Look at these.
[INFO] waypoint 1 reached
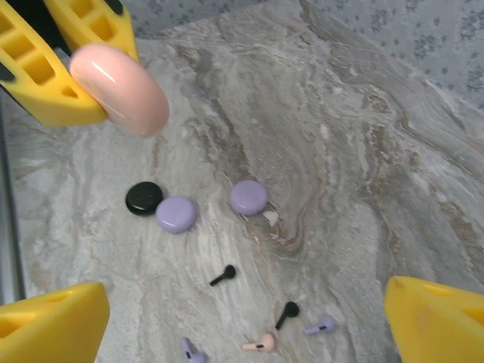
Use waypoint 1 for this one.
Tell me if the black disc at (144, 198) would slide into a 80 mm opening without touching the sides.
yes
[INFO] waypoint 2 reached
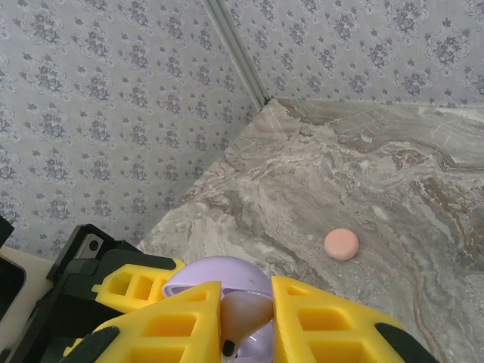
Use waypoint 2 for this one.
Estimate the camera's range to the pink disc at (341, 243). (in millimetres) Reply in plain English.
It's roughly 429 mm from the lens.
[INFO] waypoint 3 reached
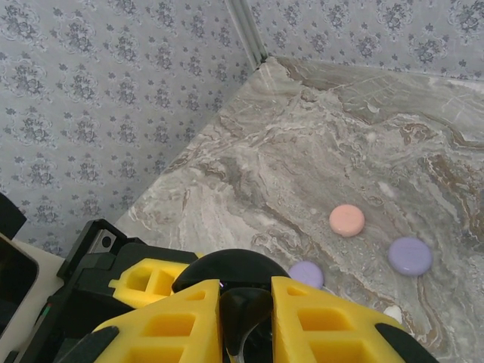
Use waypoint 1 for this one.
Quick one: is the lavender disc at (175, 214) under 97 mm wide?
yes
